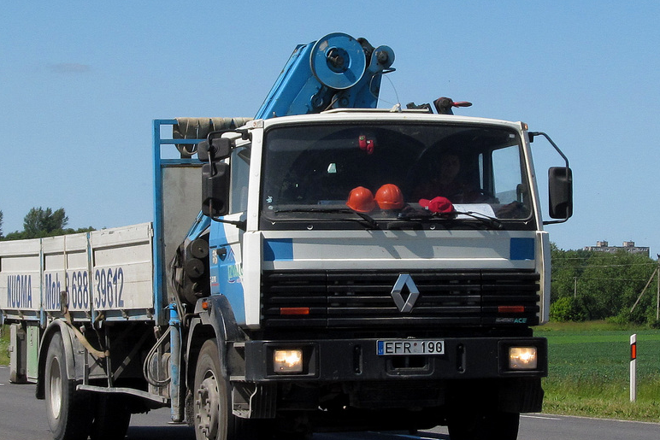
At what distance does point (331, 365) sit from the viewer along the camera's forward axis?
29.4ft

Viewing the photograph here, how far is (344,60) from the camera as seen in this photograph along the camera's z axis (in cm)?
1155

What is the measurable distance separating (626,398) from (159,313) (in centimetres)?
1239

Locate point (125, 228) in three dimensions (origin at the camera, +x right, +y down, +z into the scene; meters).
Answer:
(-2.02, 0.08, 12.04)

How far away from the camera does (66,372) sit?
1307 cm

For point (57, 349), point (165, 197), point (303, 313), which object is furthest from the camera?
point (57, 349)

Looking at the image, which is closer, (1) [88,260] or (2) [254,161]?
(2) [254,161]

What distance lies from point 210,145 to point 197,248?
1250 mm

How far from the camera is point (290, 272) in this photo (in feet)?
29.3

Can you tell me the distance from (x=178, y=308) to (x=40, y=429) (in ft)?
17.3

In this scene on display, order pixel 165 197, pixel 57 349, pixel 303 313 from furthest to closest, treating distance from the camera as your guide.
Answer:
pixel 57 349, pixel 165 197, pixel 303 313

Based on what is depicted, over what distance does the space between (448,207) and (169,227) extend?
3.08 m

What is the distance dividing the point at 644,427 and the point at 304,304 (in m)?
8.28

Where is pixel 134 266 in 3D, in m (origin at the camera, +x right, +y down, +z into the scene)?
(-1.88, 0.44, 11.75)

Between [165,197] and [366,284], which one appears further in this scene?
[165,197]

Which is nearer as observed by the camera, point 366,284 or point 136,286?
point 366,284

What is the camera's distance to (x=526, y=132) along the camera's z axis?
32.3ft

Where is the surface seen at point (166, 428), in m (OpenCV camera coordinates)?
(-2.06, 2.62, 15.42)

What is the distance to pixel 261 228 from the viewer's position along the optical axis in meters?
9.05

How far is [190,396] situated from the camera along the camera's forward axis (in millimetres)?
10362

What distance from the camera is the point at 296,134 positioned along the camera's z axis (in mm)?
9411

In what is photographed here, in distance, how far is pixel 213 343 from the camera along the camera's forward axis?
980 cm

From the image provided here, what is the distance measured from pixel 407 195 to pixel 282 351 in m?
1.56
